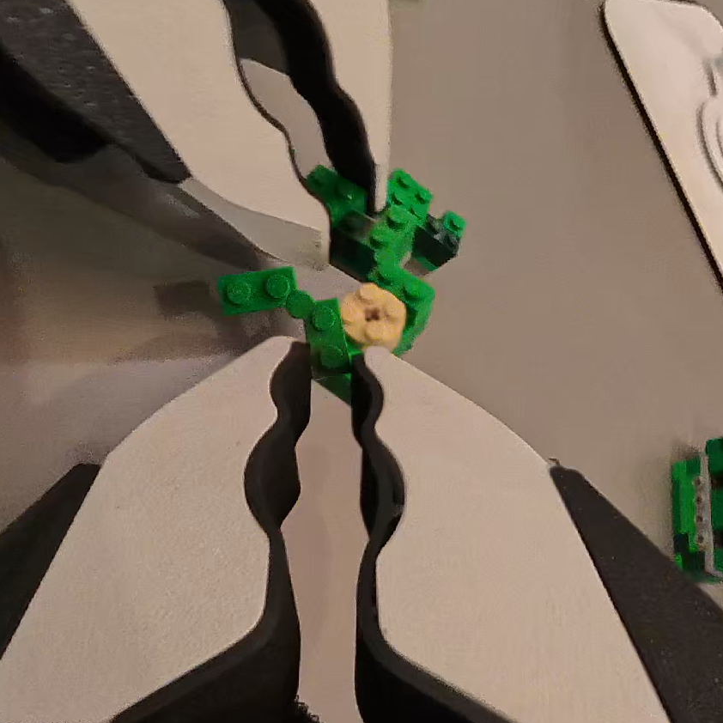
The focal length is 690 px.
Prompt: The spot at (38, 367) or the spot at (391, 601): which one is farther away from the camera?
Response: Probably the spot at (38, 367).

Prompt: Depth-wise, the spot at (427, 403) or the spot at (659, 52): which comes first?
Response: Closer: the spot at (427, 403)

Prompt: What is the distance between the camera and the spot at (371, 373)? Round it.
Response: Estimated at 12cm.

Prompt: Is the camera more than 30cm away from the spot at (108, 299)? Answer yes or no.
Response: No

